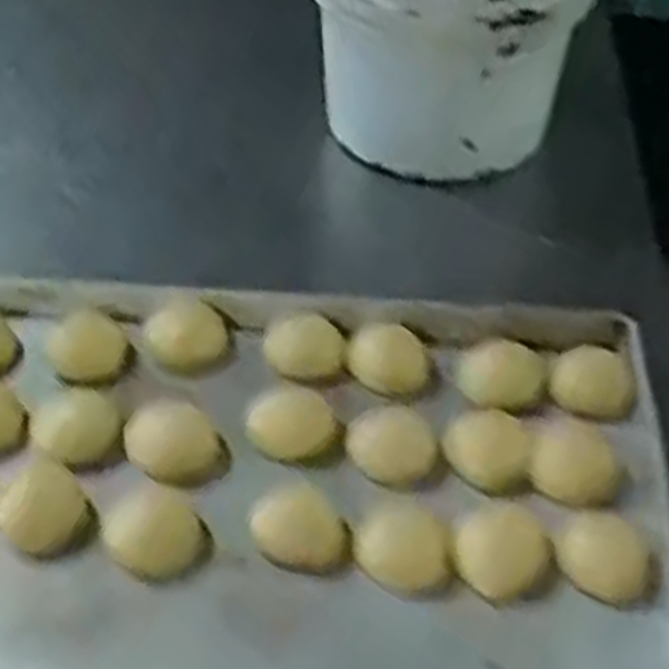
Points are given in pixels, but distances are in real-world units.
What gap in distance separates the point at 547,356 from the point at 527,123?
24.2cm

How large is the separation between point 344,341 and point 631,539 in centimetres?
23.6

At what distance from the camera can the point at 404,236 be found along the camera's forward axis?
3.244 feet

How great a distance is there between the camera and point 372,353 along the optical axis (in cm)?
74.9

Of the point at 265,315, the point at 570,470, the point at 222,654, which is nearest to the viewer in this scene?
the point at 222,654

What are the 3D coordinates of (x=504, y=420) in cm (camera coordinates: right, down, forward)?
(10.7, 5.4, 69.4)

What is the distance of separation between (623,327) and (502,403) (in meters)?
0.098

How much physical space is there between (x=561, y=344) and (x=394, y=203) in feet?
0.825

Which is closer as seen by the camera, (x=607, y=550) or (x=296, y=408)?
(x=607, y=550)

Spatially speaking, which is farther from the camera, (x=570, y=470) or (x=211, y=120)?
(x=211, y=120)

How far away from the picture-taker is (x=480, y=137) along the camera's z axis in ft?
2.938

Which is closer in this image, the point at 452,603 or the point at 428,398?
the point at 452,603

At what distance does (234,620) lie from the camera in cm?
62.6

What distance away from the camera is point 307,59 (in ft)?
3.193

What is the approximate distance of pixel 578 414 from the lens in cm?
74.5

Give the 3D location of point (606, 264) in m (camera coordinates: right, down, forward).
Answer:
(0.249, -0.064, 1.017)

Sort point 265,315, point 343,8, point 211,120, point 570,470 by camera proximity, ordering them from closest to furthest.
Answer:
point 570,470
point 265,315
point 343,8
point 211,120

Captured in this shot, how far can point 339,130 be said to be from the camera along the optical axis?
0.960 meters

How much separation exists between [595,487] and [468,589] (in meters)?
0.114

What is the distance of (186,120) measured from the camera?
1.005 m

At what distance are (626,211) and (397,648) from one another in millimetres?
521

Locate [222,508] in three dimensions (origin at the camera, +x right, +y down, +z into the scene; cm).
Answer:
(-7.0, 11.0, 69.5)

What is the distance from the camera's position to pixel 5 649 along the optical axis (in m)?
0.613
